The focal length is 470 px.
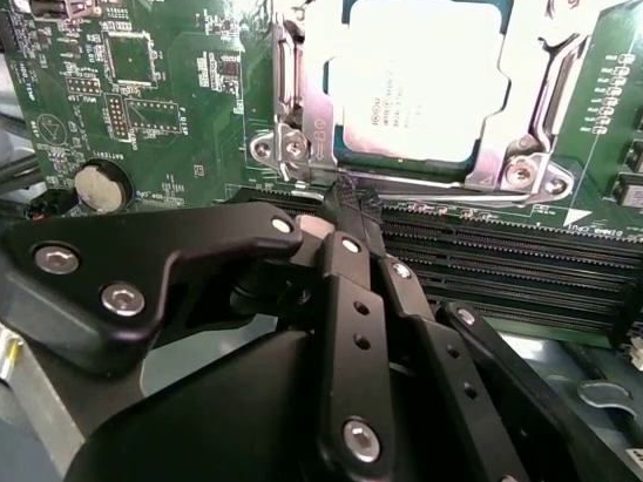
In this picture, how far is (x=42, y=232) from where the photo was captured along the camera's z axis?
73mm

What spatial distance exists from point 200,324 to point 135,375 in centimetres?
3.2

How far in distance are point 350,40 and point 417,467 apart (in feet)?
0.347

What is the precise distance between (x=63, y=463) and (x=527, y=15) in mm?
134

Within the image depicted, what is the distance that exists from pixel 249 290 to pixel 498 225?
9.1cm

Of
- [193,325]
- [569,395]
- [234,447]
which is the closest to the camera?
[234,447]

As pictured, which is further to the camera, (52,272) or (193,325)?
(193,325)

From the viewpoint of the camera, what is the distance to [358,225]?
13.3 centimetres

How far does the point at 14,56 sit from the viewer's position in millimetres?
160

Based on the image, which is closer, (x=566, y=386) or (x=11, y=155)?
(x=566, y=386)

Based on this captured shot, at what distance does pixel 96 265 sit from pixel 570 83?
0.404 feet

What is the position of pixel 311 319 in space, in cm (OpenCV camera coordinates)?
(-0.2, 1.7, 10.1)

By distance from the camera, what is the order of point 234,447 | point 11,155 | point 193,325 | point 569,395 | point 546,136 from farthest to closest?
1. point 11,155
2. point 569,395
3. point 546,136
4. point 193,325
5. point 234,447

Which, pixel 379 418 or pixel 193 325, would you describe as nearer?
pixel 379 418

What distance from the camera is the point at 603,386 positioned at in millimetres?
158

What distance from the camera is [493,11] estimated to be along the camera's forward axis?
11.7 cm

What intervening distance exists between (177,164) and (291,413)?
123 millimetres

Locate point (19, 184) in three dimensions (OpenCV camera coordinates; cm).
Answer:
(-13.5, -2.5, 20.4)

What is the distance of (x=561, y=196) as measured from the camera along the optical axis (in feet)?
0.472

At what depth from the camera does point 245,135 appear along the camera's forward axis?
0.157 meters

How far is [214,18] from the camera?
0.139 m

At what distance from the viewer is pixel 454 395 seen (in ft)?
0.262

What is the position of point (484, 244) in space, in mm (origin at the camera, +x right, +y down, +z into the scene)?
(55, 1, 159)
